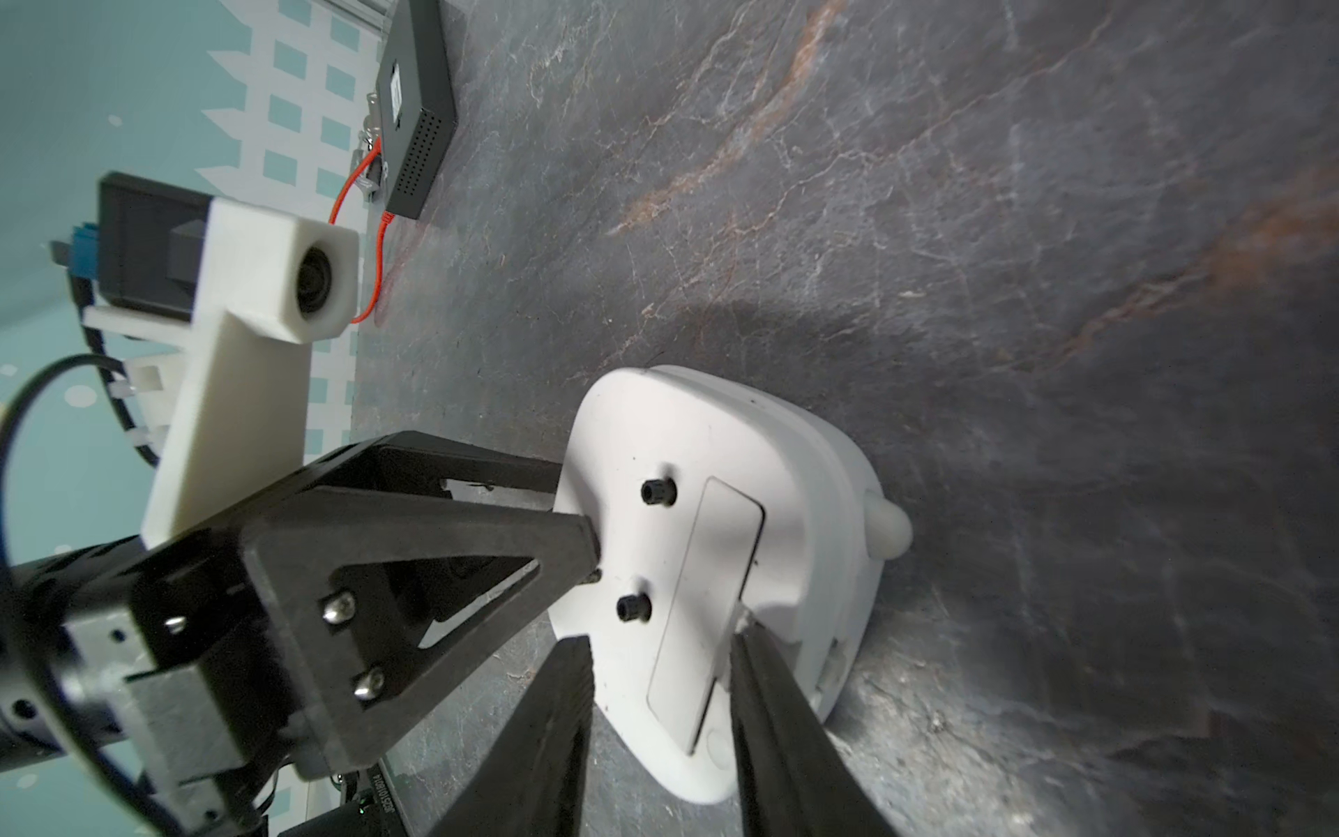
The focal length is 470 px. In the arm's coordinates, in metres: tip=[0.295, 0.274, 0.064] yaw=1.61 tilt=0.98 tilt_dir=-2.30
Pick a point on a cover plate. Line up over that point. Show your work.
Cover plate: pixel (706, 602)
Going straight down, the gripper lands at: (714, 653)
Error right in the image ≈ -0.002 m
Error up in the image ≈ 0.010 m
Image right, in the arm's axes = (cos(yaw), sin(yaw)) = (cos(1.61), sin(1.61)) = (-0.039, 0.999)
Image up, in the arm's axes = (-sin(yaw), cos(yaw)) = (-0.999, -0.039)
Move = error right × image right + error up × image up = -0.002 × (-0.039, 0.999) + 0.010 × (-0.999, -0.039) = (-0.010, -0.002) m
New position = tip + move = (0.295, 0.274) + (-0.010, -0.002) = (0.285, 0.272) m
Length of the move = √((-0.010)² + (-0.002)²) = 0.010 m
Lined up to begin with (within 0.02 m)? 0.010 < 0.02, so yes
